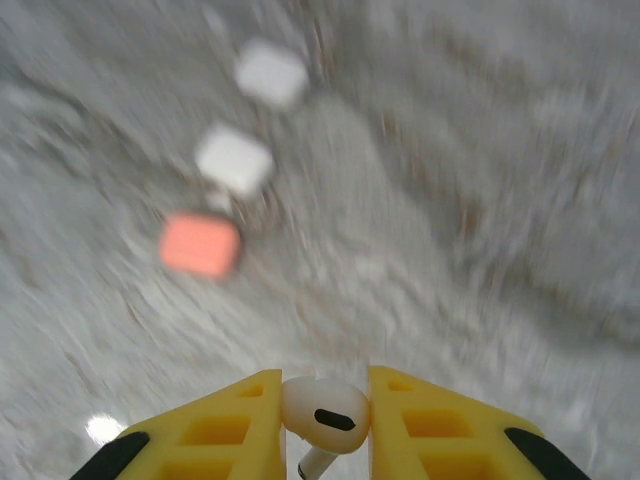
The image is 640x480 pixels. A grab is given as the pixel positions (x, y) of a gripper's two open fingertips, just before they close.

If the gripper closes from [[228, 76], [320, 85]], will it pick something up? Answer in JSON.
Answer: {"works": true}

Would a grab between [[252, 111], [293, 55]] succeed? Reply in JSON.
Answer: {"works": true}

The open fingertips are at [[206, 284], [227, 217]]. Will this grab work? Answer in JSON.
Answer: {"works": true}

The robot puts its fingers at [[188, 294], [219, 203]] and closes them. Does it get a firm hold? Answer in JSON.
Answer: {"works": true}

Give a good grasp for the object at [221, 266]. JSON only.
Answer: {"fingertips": [[191, 287], [217, 209]]}

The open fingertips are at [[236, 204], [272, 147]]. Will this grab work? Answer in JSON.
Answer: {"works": true}

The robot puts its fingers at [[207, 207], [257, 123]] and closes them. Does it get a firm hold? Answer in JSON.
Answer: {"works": true}

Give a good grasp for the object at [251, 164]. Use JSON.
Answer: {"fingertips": [[215, 198], [258, 134]]}

